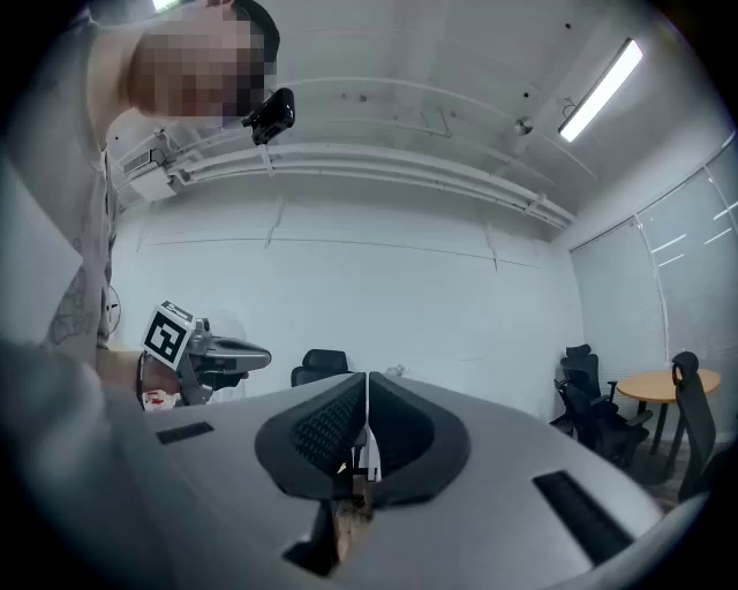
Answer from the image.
* **distance from camera to the spot at pixel (310, 356) (cm):** 119
* **Distance (the spot at pixel (235, 320), the spot at pixel (499, 252)) (cm):** 274
* **camera range to the spot at pixel (499, 252) (cm):** 171
* **further back: the spot at pixel (449, 241) or the spot at pixel (235, 320):** spot at pixel (449, 241)
